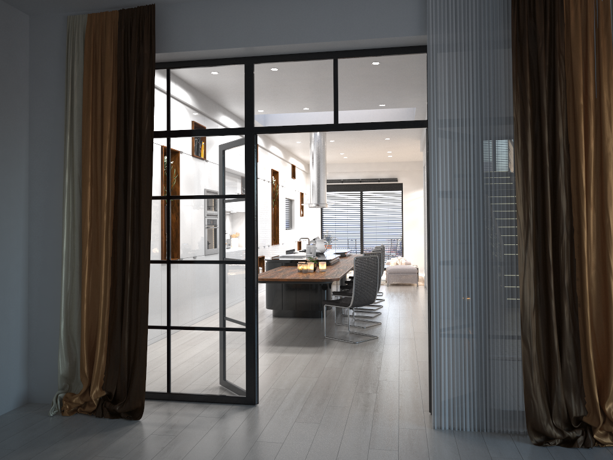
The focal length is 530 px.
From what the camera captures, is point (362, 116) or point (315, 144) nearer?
point (362, 116)

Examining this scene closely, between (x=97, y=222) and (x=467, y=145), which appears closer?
(x=467, y=145)

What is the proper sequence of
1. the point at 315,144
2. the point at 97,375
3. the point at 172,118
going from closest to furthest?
the point at 97,375
the point at 172,118
the point at 315,144

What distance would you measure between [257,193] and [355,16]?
1486mm

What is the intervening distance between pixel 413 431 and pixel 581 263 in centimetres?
154

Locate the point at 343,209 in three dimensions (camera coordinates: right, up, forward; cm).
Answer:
(118, 21, 1680)

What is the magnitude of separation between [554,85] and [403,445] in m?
2.51

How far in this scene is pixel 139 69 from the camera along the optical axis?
3.99 m

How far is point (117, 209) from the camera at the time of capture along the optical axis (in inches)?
157

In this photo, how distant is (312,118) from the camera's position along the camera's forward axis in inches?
160

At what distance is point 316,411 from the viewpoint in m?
3.95

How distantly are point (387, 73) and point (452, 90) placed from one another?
1.82 feet

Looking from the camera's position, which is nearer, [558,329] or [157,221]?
[558,329]

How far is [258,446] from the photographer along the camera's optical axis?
3321mm

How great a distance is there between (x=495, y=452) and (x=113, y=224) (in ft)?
9.99

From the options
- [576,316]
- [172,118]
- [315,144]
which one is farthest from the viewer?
[315,144]

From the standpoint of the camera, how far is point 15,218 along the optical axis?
13.4ft

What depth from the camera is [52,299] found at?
4.17m

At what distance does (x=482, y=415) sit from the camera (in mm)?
3555

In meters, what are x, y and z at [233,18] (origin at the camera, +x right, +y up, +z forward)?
(-0.55, 1.47, 3.95)

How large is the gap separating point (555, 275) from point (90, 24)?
385cm

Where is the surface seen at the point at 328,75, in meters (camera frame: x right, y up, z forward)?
(0.17, 1.07, 4.04)

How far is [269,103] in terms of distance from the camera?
4.12 meters
